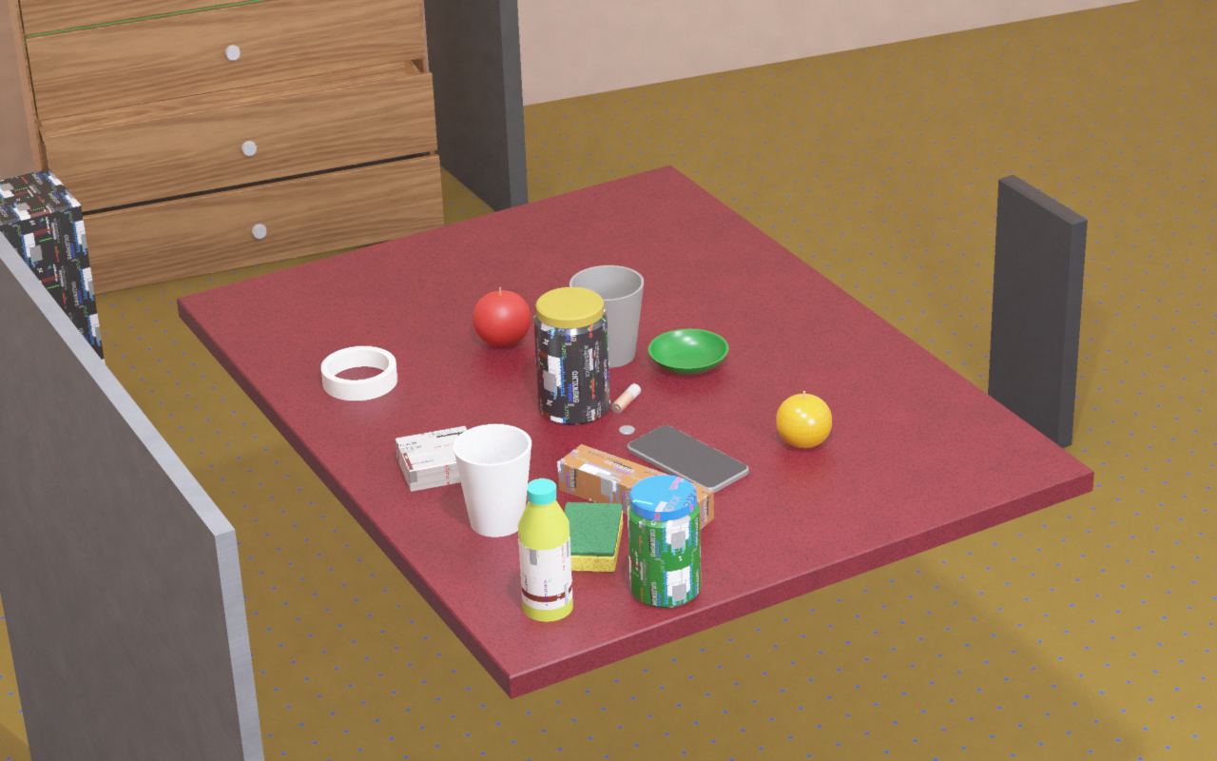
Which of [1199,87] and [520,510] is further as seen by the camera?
[1199,87]

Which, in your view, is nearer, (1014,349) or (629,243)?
(629,243)

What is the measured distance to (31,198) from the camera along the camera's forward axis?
416.6 cm

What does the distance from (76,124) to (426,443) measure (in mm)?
2076

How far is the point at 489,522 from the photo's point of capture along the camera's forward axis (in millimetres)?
2825

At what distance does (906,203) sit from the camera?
5011 mm

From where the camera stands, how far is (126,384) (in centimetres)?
449.2

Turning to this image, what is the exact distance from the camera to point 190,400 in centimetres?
443.6

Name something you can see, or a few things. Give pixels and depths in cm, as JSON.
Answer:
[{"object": "bottle", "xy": [545, 555], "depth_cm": 265.2}]

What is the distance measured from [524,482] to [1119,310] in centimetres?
207.5

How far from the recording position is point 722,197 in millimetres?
5059

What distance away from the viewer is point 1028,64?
18.301ft

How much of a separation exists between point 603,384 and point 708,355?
0.634 ft

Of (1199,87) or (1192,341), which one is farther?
(1199,87)

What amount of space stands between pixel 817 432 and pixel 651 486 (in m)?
0.33

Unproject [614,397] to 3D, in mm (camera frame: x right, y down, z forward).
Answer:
(7, 20, 3092)

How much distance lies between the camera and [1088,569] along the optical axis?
3.91m

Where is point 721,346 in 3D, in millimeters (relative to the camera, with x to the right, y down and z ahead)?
(140, -42, 3158)
